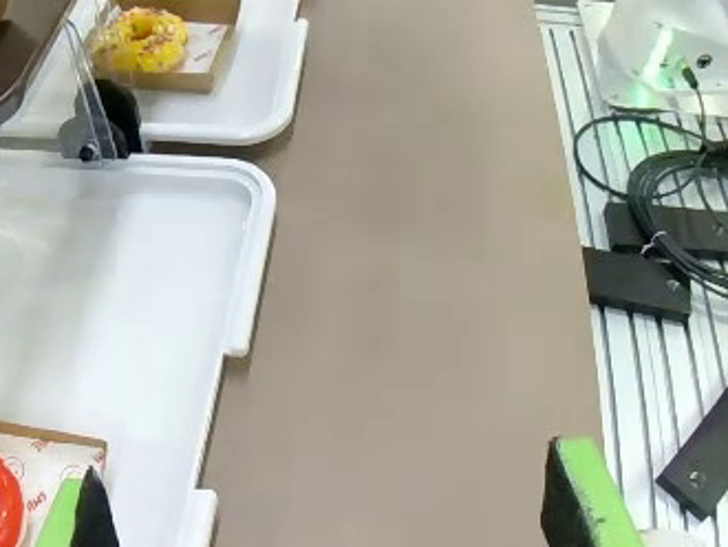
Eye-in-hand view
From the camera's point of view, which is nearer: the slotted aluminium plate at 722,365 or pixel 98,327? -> Pixel 98,327.
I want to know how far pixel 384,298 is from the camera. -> 22.9 inches.
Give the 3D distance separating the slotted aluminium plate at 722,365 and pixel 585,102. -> 15.5 inches.
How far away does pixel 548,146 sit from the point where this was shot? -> 27.2 inches.
